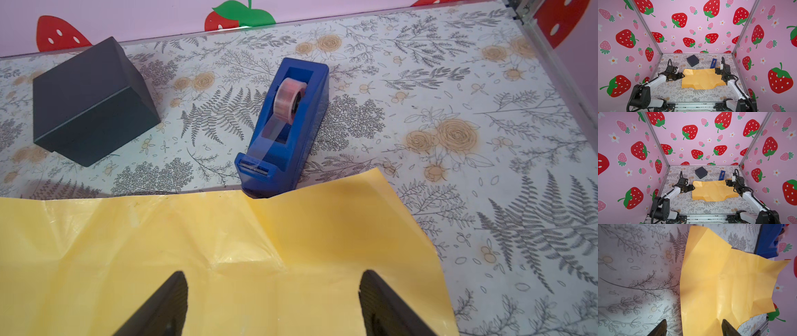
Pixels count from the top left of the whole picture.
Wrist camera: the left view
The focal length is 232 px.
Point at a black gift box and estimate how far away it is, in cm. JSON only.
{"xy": [91, 106], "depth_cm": 29.5}
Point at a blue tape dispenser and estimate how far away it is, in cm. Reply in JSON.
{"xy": [283, 131], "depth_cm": 25.1}
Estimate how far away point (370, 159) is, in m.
0.276
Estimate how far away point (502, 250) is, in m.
0.214
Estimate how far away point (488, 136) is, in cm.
26.3
